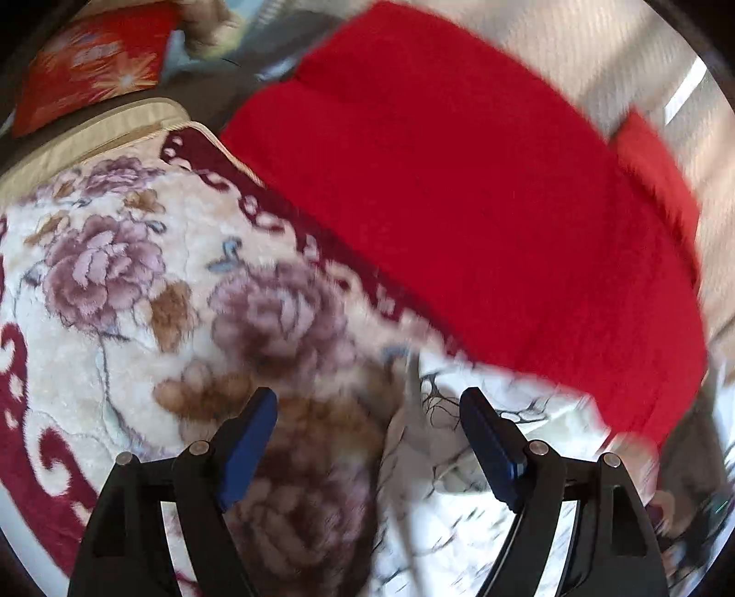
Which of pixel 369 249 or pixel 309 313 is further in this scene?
pixel 369 249

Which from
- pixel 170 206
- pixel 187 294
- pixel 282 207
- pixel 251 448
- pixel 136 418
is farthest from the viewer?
pixel 282 207

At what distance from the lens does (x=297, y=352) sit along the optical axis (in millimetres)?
224

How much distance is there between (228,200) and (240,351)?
0.687 ft

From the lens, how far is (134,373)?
139 millimetres

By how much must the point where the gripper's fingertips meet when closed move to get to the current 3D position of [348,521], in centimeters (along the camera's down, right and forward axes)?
(9.8, -1.1, 1.5)

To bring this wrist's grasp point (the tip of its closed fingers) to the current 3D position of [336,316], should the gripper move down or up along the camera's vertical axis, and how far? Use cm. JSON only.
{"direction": "up", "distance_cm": 3.4}

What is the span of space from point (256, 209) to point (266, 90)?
0.902 ft

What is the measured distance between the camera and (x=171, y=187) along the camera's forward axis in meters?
0.257

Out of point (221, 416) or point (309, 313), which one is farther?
point (309, 313)

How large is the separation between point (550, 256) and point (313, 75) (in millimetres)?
505

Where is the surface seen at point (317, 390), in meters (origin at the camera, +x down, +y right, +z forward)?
(0.057, -0.037, 0.209)

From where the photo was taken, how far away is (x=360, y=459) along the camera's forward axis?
0.181 m

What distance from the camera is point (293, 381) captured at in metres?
0.205

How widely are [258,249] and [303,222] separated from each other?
3.75 inches

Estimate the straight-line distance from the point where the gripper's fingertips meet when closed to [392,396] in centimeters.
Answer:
10.6

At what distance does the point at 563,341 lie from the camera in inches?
14.72

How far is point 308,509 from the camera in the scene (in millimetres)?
143

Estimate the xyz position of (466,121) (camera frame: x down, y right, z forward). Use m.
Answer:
(-0.305, 0.158, 0.346)

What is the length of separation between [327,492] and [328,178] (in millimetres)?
375

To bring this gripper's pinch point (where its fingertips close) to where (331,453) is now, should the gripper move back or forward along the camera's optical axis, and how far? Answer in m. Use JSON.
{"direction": "forward", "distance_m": 0.047}

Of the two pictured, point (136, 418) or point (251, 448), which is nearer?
point (251, 448)

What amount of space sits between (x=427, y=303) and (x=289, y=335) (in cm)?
20.1

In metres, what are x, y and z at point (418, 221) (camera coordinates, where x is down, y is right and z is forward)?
(-0.129, 0.071, 0.367)

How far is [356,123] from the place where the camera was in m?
0.359

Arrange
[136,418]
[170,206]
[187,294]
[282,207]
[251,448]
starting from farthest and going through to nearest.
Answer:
1. [282,207]
2. [170,206]
3. [187,294]
4. [136,418]
5. [251,448]

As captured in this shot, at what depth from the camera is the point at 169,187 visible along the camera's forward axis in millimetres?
255
